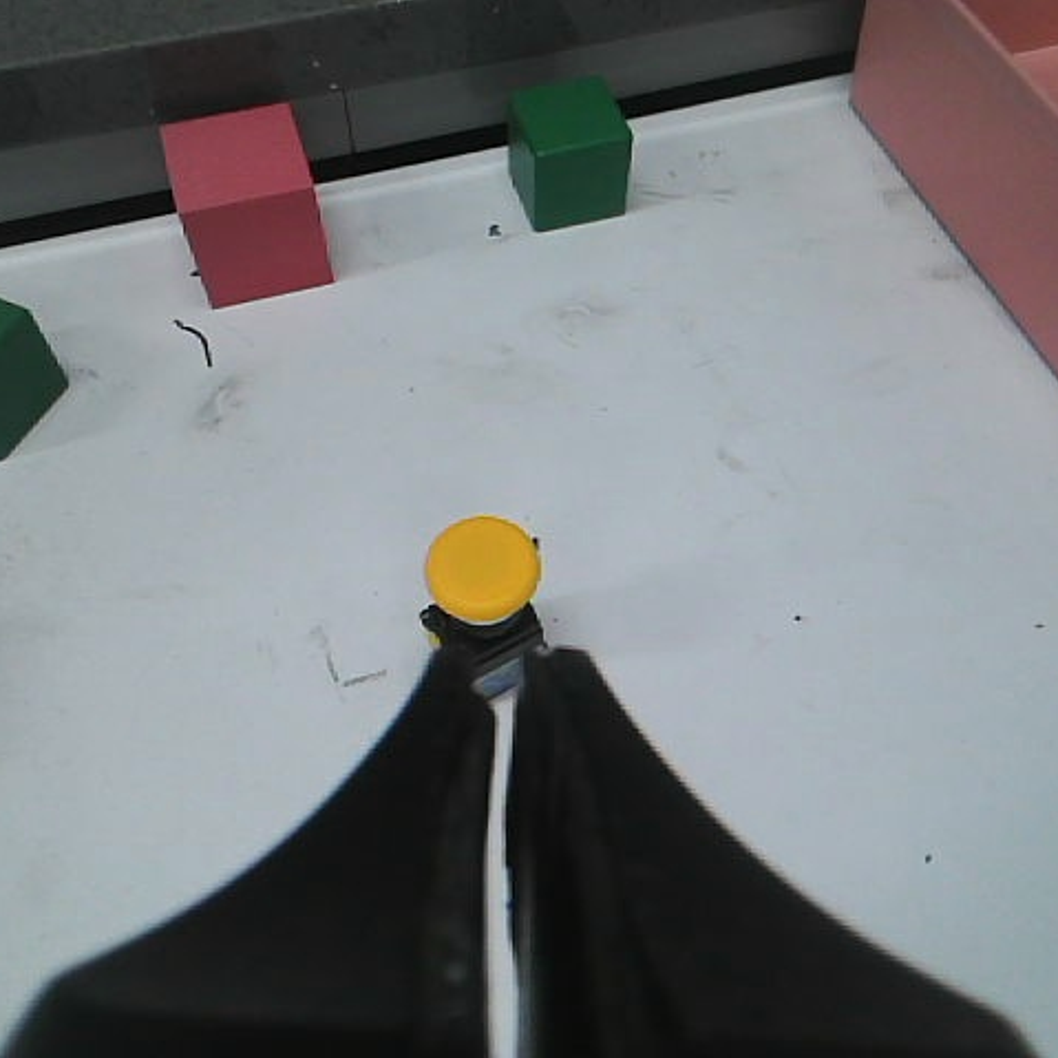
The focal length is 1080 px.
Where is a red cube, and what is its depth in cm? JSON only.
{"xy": [241, 180], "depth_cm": 47.3}
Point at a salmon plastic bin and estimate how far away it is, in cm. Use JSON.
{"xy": [1056, 129], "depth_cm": 43.4}
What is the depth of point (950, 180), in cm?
51.8
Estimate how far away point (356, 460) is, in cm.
46.3
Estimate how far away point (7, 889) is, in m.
0.362
